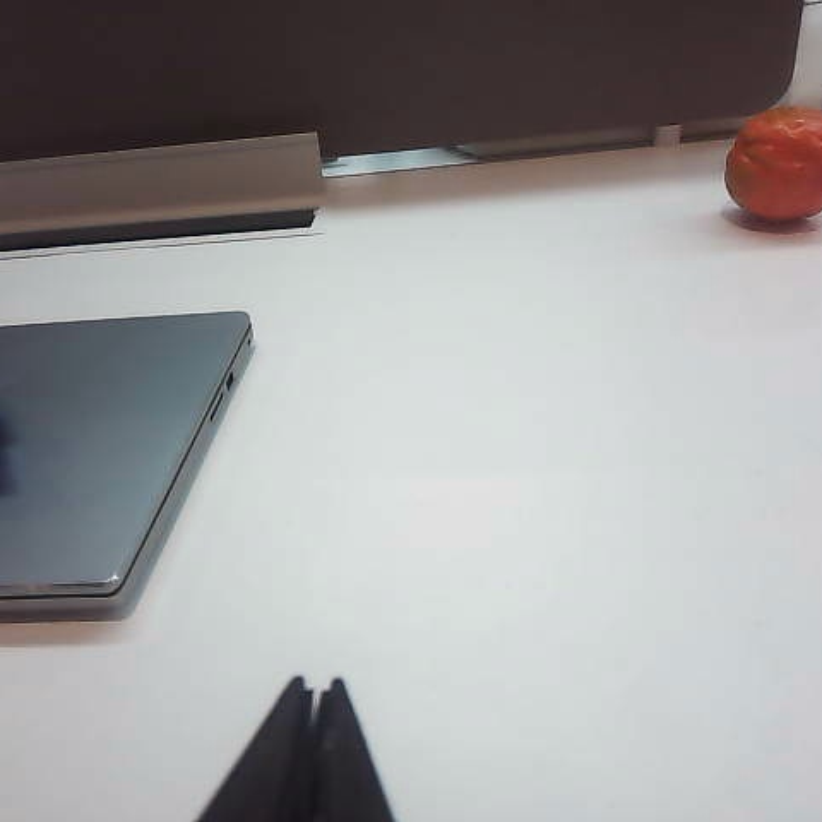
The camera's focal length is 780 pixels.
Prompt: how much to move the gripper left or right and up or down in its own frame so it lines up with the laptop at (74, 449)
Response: 5.7 in to the left / 5.0 in down

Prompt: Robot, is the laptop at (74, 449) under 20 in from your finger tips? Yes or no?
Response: yes

